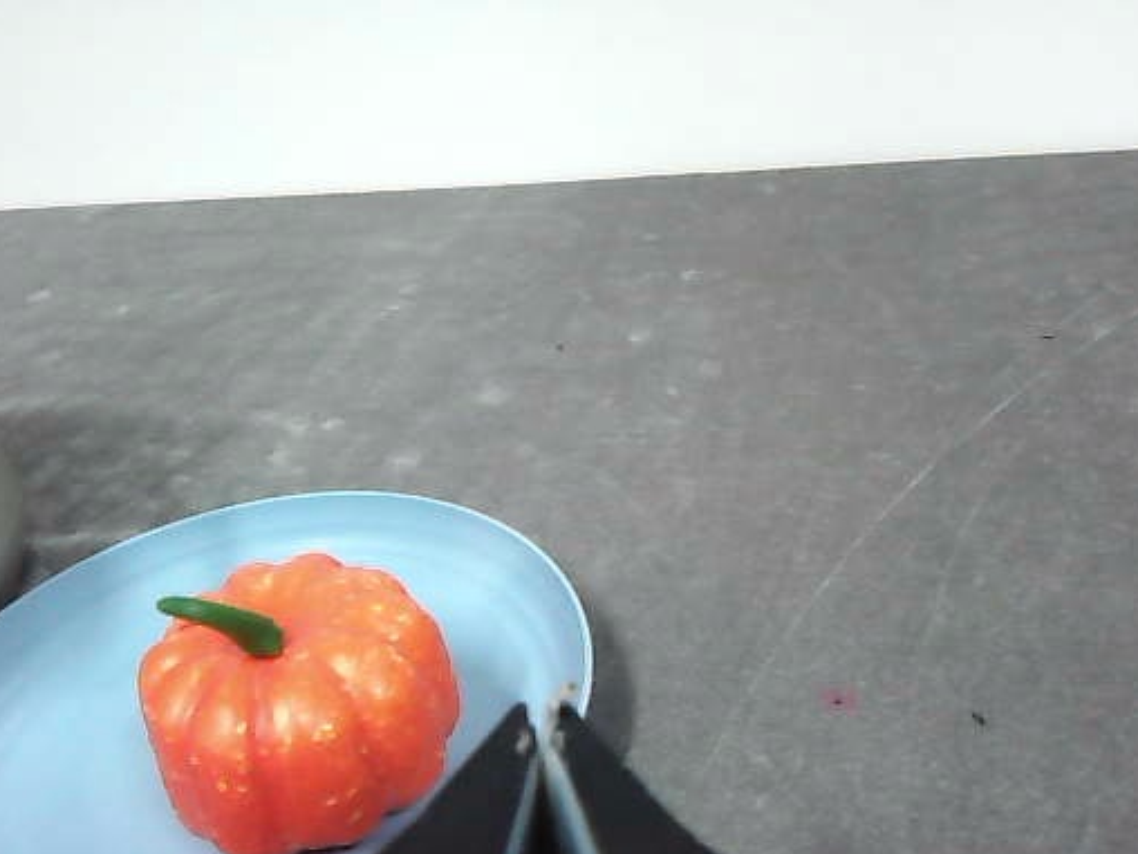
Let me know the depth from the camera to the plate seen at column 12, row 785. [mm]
293 mm.
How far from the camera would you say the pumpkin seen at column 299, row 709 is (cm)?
Around 23.4 cm.
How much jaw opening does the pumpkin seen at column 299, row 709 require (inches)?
Something like 2.9 in.
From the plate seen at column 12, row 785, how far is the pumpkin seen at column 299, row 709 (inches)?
The distance is about 4.6 in.
